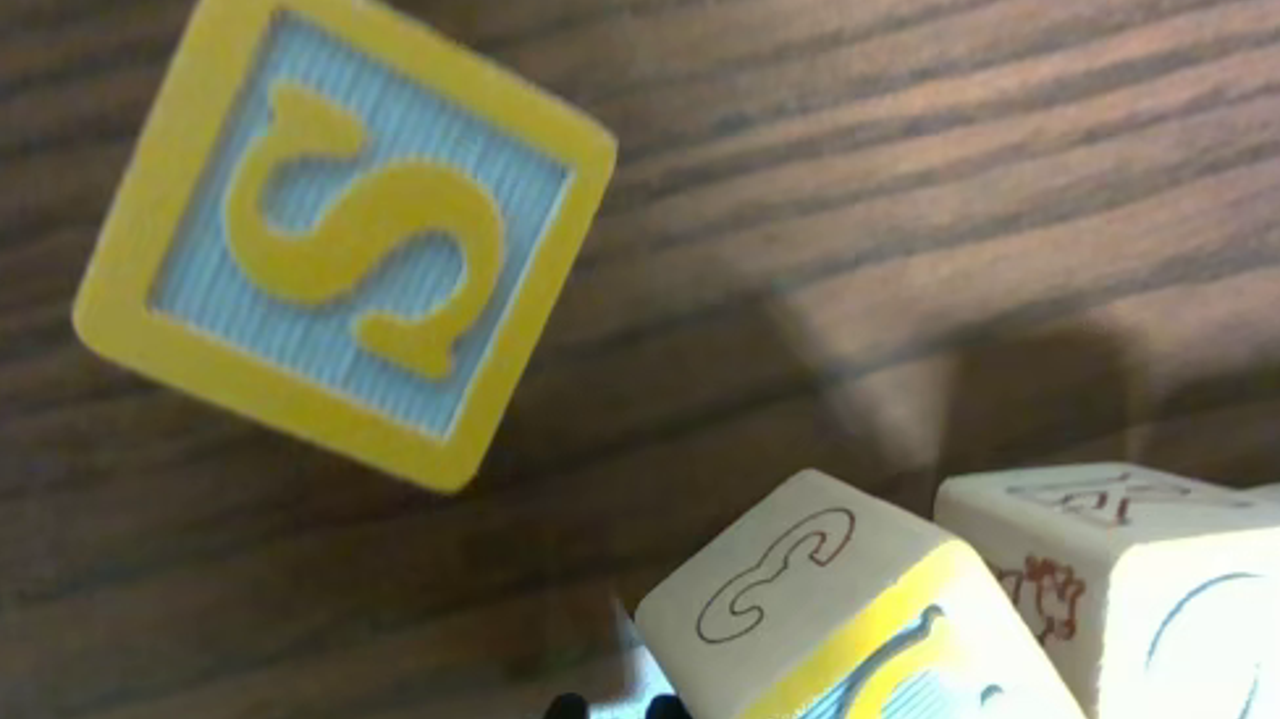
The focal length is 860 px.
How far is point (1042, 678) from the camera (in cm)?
7.9
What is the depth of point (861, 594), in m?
0.078
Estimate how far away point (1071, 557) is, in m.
0.086
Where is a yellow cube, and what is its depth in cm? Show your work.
Position in the image: (360, 190)
Edge pixels: (141, 133), (547, 311)
Span in pixels = √((547 − 141)² + (311 − 133)²) = 443 px
Physical span ≈ 3.0 cm
Distance from the camera = focal length × physical span ÷ span in pixels = 860 × 3.0 ÷ 443 = 5.8 cm
